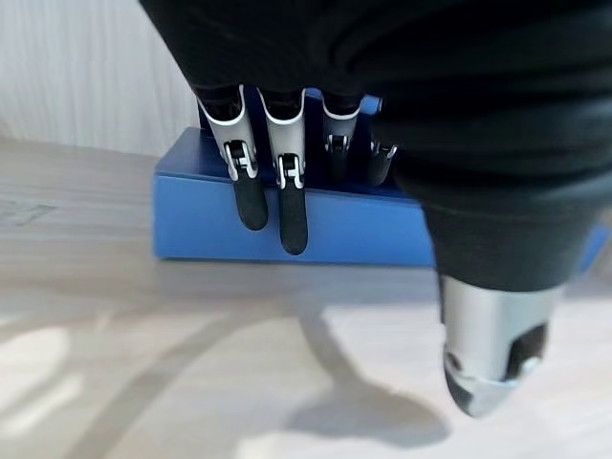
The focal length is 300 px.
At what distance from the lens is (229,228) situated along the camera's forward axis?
0.536 feet

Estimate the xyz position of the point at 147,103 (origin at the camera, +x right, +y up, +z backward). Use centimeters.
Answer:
(-20.2, 17.6, -36.8)

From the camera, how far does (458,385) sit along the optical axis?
0.087 metres

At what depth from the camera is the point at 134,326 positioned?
12.4 cm

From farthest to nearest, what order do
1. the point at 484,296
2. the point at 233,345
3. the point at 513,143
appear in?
the point at 233,345 > the point at 484,296 > the point at 513,143

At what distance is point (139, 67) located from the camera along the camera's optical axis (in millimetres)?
348

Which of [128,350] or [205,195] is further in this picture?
[205,195]

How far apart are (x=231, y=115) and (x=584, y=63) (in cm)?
10.8

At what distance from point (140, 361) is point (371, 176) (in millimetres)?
138

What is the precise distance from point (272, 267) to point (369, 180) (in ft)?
0.252

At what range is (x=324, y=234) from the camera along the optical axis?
0.176 meters

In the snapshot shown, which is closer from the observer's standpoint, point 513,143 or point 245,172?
point 513,143

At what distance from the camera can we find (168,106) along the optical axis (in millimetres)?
372

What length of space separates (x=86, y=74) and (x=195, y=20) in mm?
398

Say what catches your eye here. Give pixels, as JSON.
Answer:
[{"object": "blue folder", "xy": [316, 224]}]

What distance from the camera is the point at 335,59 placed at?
0.198 feet

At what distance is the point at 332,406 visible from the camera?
105mm

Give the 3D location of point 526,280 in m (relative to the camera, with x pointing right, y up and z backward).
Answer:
(0.046, -0.007, -0.063)
